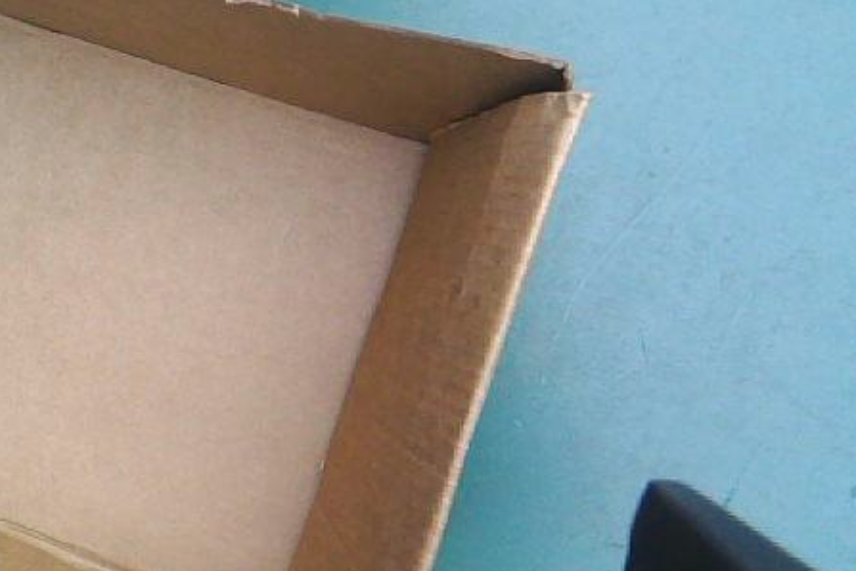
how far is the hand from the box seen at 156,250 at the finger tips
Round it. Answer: 9 in.
